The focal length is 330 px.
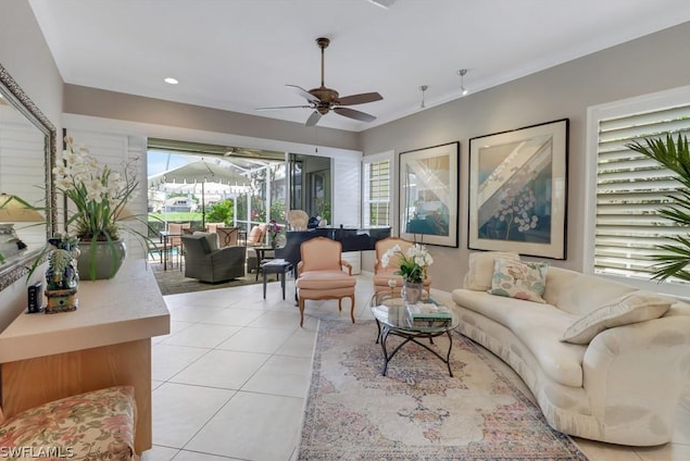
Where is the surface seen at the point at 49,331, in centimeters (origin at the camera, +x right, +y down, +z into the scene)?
(-111, 38, 122)

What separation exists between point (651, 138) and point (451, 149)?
86.7 inches

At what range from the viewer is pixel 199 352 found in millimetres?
2956

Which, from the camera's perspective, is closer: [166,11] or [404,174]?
[166,11]

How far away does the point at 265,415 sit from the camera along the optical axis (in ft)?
6.78

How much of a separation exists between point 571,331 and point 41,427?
266 centimetres

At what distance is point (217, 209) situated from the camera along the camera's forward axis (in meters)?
9.22

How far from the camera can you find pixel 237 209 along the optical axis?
10120mm

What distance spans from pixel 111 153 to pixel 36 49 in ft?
6.36

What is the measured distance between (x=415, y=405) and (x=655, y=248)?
98.9 inches

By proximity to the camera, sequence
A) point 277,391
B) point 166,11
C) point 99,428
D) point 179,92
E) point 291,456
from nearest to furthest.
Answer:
point 99,428 < point 291,456 < point 277,391 < point 166,11 < point 179,92

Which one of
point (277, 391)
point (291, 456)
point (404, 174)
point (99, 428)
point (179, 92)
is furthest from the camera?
point (404, 174)

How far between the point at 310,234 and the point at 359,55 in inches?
90.6

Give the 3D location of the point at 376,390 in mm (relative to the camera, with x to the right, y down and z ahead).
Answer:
(227, 1151, 2346)

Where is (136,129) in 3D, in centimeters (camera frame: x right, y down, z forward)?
(-290, -140, 453)

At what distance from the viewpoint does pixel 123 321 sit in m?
1.36

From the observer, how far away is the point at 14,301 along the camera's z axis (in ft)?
5.33

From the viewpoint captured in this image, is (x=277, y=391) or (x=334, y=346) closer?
(x=277, y=391)

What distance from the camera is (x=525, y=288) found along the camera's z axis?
3099 mm

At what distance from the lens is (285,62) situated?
371 centimetres

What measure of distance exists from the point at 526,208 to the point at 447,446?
9.71ft

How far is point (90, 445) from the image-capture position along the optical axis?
1096 mm

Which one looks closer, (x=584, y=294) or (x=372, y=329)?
(x=584, y=294)
